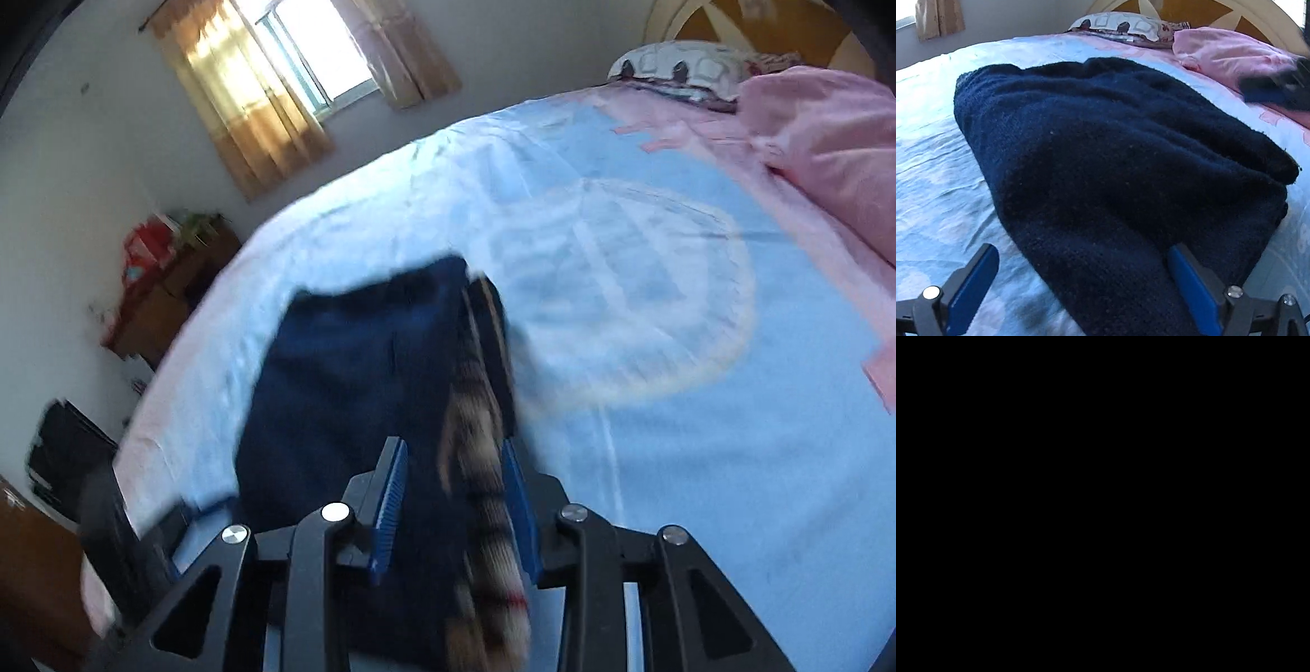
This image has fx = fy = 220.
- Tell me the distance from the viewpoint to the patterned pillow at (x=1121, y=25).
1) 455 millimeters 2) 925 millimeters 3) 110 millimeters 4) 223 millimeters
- 2)
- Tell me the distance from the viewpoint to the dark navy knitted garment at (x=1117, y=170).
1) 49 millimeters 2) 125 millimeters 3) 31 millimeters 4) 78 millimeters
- 2)
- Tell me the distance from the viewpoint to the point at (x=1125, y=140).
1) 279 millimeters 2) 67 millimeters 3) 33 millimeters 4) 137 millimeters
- 4)
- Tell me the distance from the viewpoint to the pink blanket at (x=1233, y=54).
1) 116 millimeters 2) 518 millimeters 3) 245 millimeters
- 2)
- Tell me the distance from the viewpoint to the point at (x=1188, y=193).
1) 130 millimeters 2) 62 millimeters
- 1)
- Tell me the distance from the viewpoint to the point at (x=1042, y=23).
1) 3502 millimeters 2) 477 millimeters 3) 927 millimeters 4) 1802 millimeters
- 4)
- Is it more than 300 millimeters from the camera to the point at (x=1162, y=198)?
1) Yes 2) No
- 2)
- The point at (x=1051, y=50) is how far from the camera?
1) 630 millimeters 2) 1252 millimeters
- 1)
